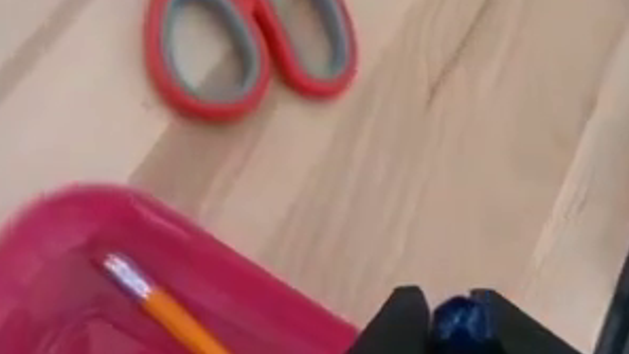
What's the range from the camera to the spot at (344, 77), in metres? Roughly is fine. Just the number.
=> 0.25
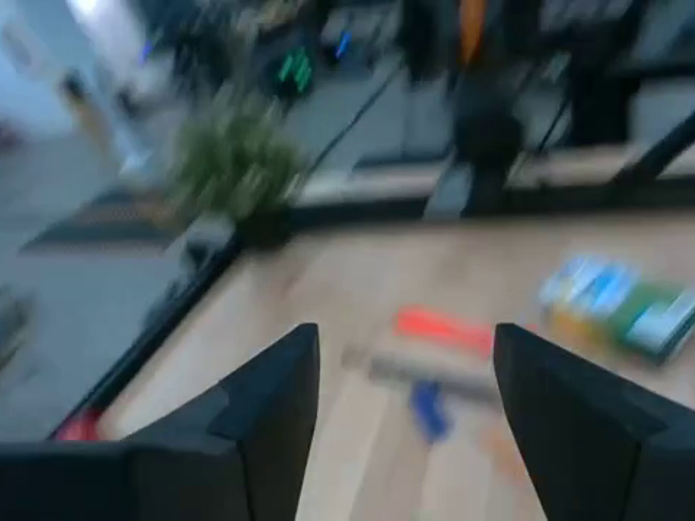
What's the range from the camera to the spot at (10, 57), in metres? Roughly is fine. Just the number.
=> 4.90
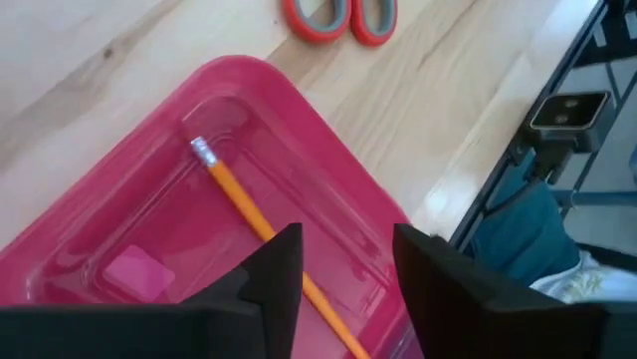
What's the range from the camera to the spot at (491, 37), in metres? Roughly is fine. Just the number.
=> 0.25
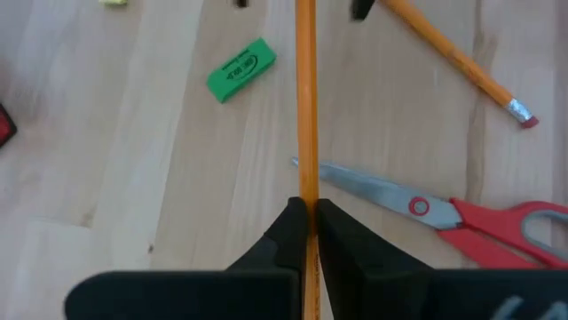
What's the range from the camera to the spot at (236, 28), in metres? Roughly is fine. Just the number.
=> 0.20
